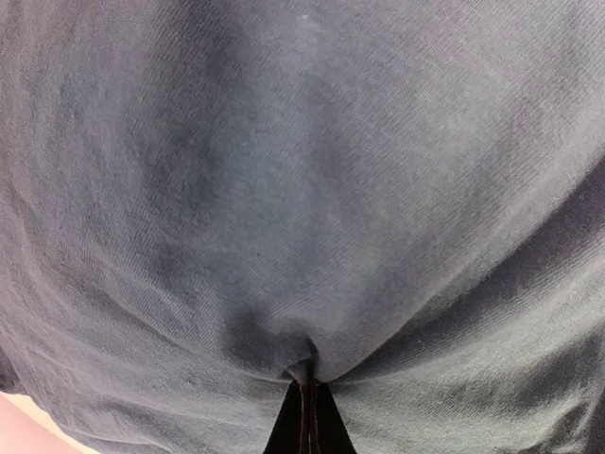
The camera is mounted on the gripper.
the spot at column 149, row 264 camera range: 7 centimetres.
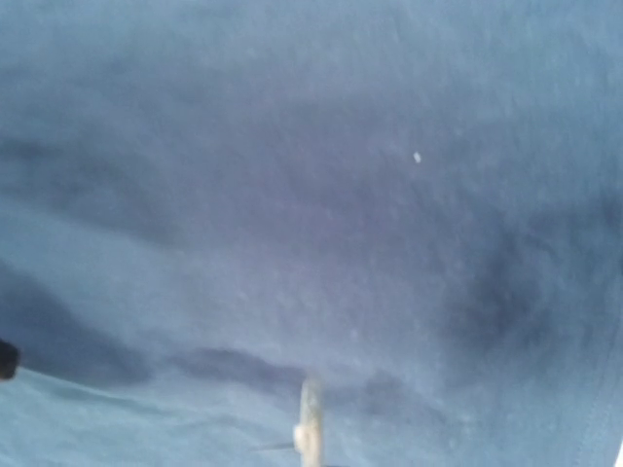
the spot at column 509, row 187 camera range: 17 centimetres.
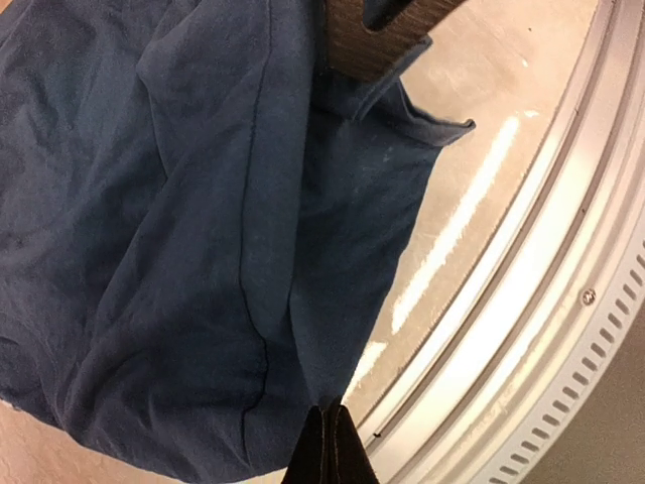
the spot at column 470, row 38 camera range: 17 centimetres.
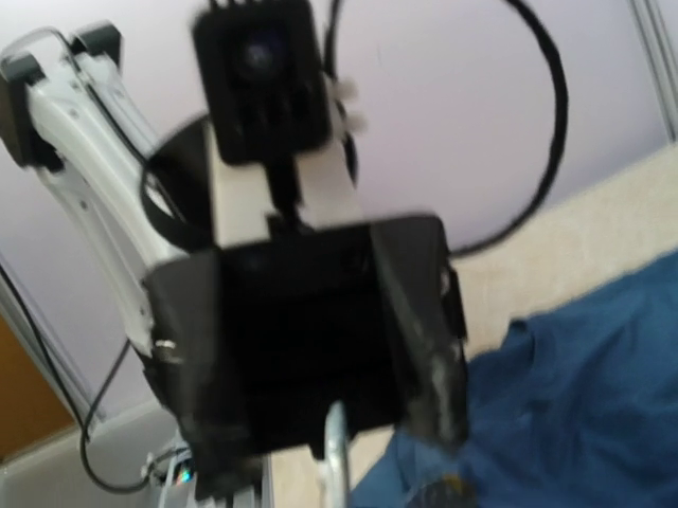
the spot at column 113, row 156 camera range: 32 centimetres.
